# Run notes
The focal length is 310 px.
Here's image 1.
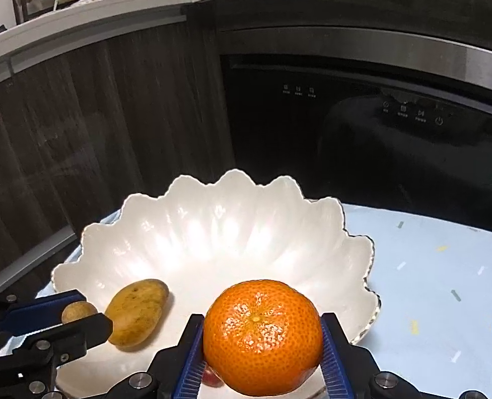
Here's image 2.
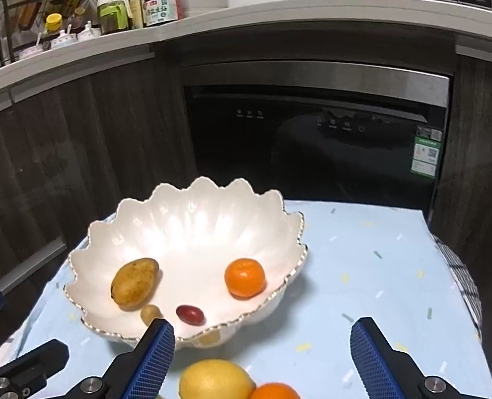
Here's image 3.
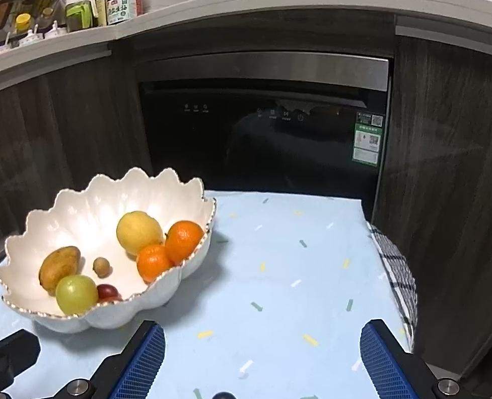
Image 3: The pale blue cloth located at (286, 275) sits 12.9 inches from the camera.
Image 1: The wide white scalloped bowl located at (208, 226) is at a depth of 13.3 inches.
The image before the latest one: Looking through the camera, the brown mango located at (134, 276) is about 12.8 inches away.
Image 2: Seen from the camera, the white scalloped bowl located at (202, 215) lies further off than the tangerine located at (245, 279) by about 5.0 inches.
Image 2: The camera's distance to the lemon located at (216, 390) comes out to 7.8 inches.
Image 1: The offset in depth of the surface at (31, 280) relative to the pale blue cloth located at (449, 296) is 9.7 inches.
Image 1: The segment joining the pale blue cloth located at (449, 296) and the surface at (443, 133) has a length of 9.0 inches.
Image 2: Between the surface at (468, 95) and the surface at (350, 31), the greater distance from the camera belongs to the surface at (350, 31).
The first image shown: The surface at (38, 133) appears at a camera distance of 17.1 inches.
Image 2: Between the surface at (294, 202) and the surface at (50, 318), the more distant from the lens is the surface at (294, 202).
